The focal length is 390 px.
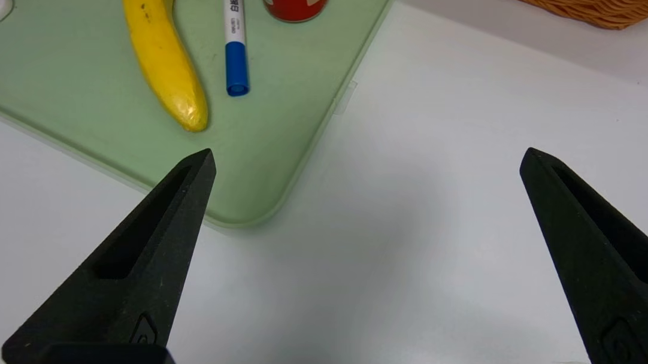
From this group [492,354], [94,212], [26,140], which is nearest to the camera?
[492,354]

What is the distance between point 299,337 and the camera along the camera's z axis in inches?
9.31

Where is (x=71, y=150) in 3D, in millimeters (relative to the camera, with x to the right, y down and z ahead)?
(-182, -23, 281)

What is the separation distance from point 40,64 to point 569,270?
376 millimetres

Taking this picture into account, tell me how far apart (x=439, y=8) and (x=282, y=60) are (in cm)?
13.5

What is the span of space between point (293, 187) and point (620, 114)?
24.1 centimetres

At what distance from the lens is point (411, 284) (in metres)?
0.243

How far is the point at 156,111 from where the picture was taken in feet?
0.953

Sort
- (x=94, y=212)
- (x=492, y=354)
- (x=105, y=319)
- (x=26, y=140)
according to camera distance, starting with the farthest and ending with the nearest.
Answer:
(x=26, y=140) > (x=94, y=212) > (x=492, y=354) > (x=105, y=319)

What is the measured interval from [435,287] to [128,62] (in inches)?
11.09

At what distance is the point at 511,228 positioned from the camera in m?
0.251

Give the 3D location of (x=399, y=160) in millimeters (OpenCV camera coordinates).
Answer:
(53, -15, 270)

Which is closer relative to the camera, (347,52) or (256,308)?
(256,308)

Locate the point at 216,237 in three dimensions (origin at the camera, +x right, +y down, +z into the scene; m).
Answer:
(-0.071, 0.037, 0.259)

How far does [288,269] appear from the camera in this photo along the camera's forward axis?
25.0 centimetres

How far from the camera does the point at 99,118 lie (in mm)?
291

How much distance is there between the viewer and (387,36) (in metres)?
0.304

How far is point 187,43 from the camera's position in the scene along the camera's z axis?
309 millimetres

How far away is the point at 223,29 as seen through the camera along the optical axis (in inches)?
12.25

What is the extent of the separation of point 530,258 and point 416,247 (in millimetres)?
73

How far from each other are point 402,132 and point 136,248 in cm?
22.1

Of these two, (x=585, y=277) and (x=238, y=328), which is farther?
(x=238, y=328)
